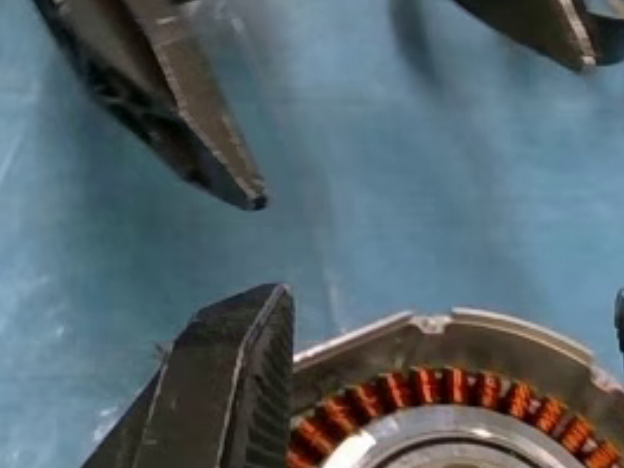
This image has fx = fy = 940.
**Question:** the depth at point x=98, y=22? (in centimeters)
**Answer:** 16.6cm

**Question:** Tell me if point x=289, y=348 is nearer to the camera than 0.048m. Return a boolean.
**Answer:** False

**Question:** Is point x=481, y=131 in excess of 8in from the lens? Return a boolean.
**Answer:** True

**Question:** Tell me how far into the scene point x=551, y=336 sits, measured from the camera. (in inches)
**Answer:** 7.0in

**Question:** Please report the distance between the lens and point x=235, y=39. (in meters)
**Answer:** 0.259m

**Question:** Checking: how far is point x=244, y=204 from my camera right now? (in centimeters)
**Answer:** 16.5cm

